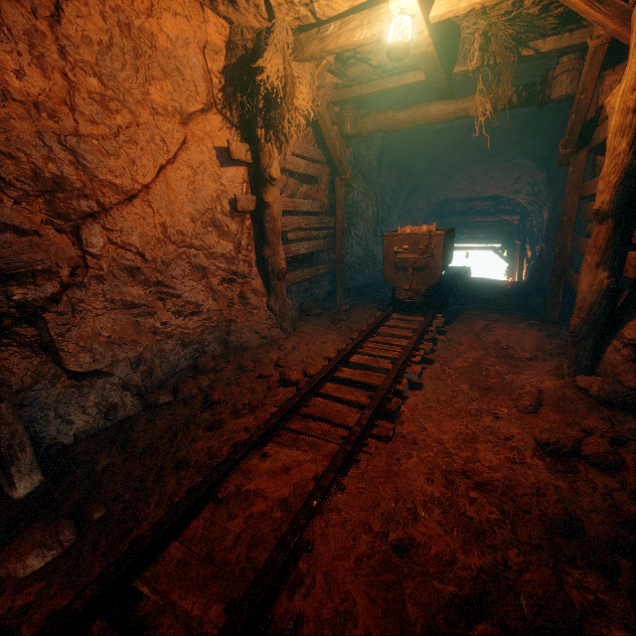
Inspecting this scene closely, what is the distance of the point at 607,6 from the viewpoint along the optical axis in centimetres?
325

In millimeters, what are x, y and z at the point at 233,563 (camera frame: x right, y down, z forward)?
(-464, 1344, 1738)

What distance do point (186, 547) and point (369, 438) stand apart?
1.51 metres

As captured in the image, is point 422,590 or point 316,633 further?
point 422,590

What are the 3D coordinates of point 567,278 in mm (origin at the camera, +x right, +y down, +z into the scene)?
(4102, -644, 5219)

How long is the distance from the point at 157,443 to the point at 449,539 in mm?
2576

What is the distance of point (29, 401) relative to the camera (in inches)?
113

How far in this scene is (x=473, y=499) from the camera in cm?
213

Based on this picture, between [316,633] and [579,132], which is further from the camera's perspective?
[579,132]

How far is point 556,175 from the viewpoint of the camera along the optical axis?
941 cm

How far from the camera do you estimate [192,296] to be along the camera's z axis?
15.1 feet

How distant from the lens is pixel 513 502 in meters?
2.16

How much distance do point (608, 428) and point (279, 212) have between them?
4.54 m

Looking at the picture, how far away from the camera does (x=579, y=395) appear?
3.29 m

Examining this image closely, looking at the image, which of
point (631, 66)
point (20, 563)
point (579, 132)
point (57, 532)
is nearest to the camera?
point (20, 563)

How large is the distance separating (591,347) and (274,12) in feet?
17.6

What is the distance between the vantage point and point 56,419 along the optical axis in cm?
298

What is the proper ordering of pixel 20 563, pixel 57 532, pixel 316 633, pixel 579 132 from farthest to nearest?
1. pixel 579 132
2. pixel 57 532
3. pixel 20 563
4. pixel 316 633

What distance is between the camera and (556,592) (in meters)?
1.50

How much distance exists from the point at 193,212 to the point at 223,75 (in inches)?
75.0

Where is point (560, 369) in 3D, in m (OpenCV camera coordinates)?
(2.91, 0.61, 3.81)

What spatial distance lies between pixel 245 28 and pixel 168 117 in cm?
162

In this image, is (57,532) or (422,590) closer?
(422,590)
